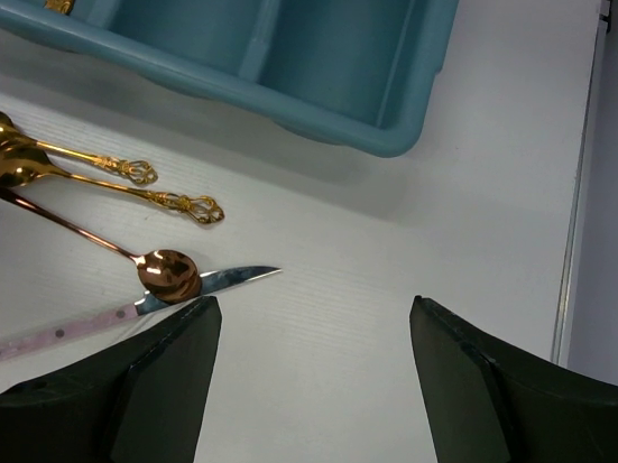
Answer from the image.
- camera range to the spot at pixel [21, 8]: 29.0 cm
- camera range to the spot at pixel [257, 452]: 34.7 cm
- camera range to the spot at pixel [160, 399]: 9.6 cm
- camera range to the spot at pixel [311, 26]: 41.6 cm
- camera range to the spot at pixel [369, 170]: 41.1 cm
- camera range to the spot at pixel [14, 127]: 35.5 cm
